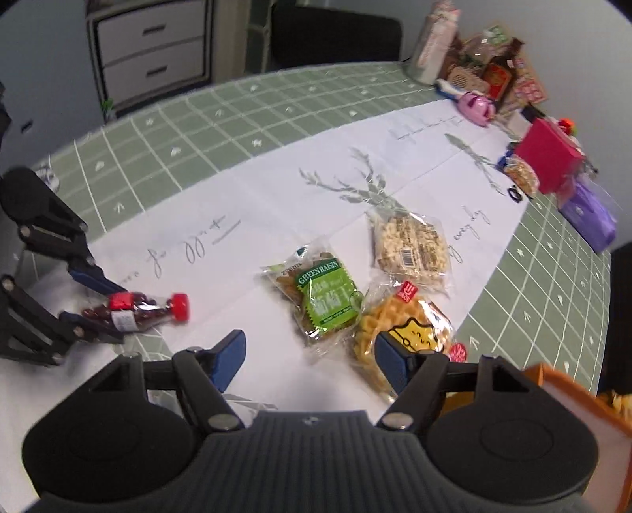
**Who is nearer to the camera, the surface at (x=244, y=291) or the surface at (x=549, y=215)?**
surface at (x=244, y=291)

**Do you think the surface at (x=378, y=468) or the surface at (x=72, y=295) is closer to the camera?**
surface at (x=378, y=468)

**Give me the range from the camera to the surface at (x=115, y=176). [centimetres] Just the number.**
28.8

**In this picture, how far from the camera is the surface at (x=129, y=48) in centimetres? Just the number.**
108.5

